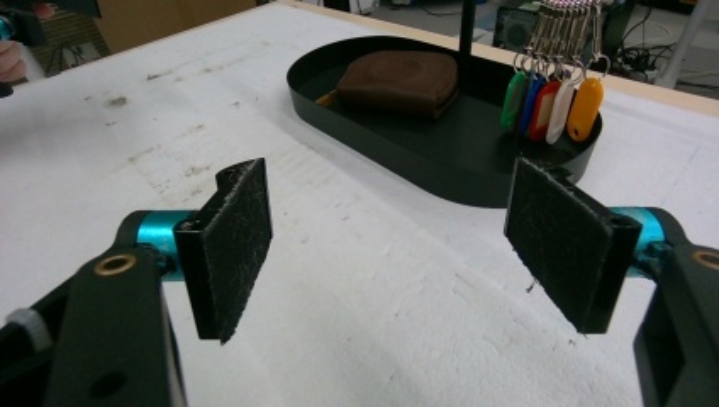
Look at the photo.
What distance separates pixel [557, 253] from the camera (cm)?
Looks like 9 cm.
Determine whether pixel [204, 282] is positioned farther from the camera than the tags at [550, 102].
no
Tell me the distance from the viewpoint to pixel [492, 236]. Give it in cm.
Pixel [492, 236] sits about 23 cm away.
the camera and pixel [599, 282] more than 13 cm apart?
no
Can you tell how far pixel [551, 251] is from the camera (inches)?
The depth is 3 in.
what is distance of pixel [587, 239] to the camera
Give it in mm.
The camera is 75 mm from pixel [587, 239].
